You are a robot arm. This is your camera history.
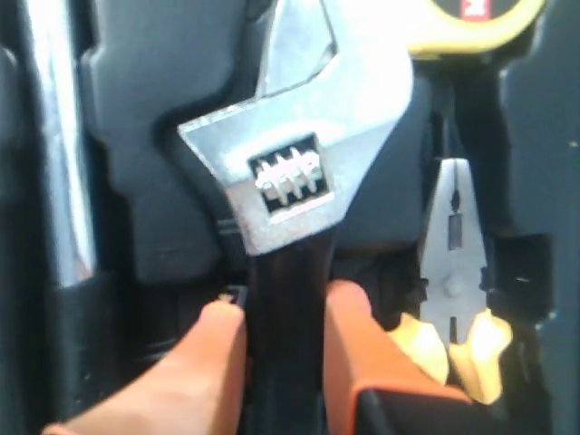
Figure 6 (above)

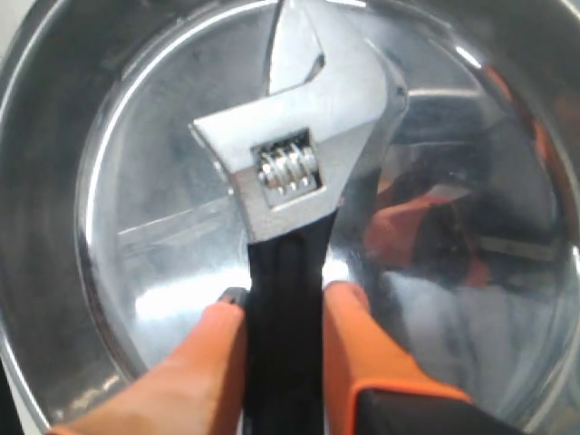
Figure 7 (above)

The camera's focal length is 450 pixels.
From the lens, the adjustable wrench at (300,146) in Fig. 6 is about 0.095 m away.
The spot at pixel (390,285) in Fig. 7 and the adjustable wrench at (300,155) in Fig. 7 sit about 0.079 m from each other.
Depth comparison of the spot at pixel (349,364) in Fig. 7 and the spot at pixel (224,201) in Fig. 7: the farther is the spot at pixel (224,201) in Fig. 7.
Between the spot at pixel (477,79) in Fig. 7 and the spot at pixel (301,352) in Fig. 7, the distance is 0.099 m.
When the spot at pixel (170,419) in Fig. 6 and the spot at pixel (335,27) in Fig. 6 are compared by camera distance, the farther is the spot at pixel (335,27) in Fig. 6.
